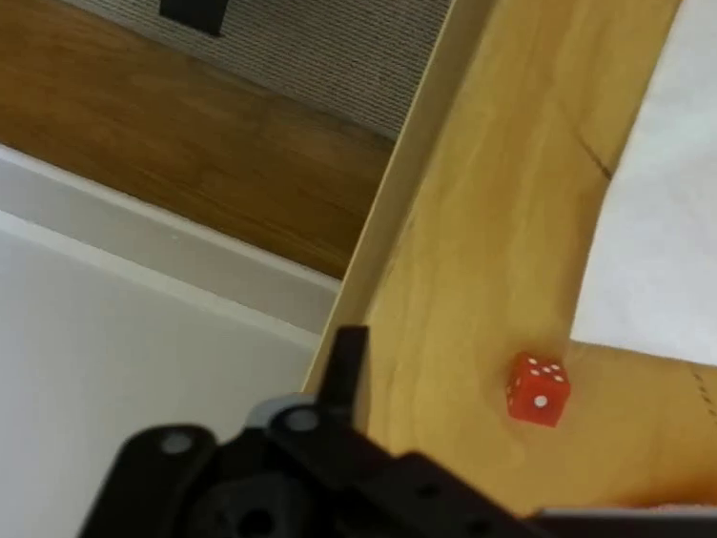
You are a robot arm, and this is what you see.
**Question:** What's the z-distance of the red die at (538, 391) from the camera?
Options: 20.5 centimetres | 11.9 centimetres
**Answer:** 20.5 centimetres

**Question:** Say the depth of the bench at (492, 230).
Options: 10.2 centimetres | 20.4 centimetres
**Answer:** 20.4 centimetres

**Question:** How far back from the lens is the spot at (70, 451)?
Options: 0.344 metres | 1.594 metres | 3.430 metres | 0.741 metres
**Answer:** 0.741 metres

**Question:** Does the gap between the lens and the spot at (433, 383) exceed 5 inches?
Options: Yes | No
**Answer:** Yes

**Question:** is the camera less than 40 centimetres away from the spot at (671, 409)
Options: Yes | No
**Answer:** Yes

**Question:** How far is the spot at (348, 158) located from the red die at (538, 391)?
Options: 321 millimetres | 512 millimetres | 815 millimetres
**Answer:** 815 millimetres

